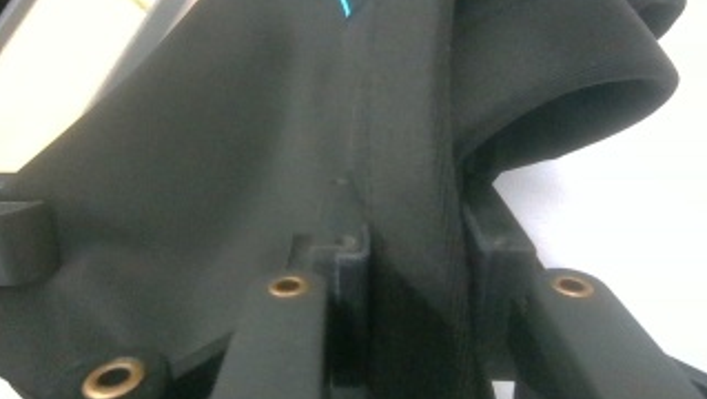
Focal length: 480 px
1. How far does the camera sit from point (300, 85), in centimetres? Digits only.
13.0
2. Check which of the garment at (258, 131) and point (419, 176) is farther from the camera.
garment at (258, 131)
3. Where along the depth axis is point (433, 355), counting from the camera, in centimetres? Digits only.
7.7
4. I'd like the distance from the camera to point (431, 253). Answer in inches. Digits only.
3.0
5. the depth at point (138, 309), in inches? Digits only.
5.1
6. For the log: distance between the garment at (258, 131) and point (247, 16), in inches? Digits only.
1.6
